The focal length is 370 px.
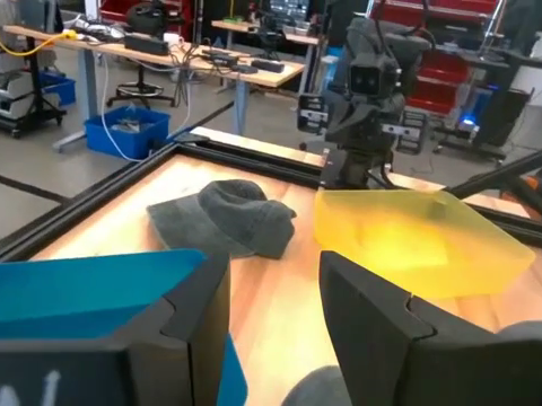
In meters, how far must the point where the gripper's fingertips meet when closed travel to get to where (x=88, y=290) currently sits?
0.32

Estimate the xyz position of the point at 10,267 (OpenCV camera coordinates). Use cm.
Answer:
(-24.2, 6.0, 32.0)

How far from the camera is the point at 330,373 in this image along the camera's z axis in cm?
33.0

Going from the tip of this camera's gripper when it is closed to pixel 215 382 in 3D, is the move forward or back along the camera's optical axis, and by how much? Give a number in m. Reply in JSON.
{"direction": "back", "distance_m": 0.029}

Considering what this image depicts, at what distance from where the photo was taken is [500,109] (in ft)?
13.51

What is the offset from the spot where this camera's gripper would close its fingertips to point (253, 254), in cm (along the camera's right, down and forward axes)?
(-2.7, 5.2, 40.3)

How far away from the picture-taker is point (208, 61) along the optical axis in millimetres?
2223

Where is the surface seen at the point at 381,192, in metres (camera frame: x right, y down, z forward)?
(0.182, -0.018, 0.624)

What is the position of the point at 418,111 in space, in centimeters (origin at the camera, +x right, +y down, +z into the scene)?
(18.6, -11.7, 47.9)

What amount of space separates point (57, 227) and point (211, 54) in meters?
2.17

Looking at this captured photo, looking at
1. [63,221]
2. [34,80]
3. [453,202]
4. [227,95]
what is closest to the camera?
[63,221]

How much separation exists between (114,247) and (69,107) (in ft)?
11.95

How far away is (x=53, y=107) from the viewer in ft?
10.29

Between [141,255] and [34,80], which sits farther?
[34,80]

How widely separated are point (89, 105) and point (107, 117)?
176 millimetres

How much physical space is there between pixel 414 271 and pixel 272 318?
0.622 feet

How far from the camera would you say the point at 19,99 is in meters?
2.80

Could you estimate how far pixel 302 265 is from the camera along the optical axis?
51.3cm

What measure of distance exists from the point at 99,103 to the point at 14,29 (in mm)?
924

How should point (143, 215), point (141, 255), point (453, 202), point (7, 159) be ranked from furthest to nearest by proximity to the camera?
1. point (7, 159)
2. point (453, 202)
3. point (143, 215)
4. point (141, 255)

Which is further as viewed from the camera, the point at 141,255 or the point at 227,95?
the point at 227,95

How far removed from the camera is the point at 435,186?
2.711 feet

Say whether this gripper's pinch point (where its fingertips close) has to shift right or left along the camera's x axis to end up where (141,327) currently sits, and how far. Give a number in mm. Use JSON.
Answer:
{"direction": "left", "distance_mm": 24}

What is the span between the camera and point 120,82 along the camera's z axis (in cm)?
406.9

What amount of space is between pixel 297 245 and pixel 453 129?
14.701 feet

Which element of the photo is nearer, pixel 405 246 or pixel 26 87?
pixel 405 246

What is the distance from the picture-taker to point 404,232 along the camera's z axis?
647mm
